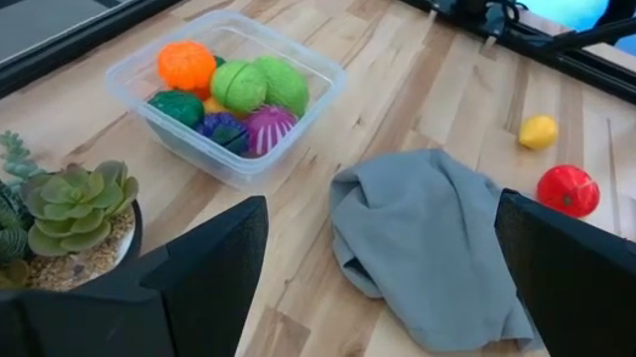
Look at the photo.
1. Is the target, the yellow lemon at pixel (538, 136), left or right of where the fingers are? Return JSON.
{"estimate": "right"}
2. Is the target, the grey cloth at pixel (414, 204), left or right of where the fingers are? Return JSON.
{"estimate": "right"}
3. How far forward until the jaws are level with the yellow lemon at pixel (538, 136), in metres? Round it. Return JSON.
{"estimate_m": 0.36}
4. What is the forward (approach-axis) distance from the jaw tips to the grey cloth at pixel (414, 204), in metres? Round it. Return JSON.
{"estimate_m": 0.20}
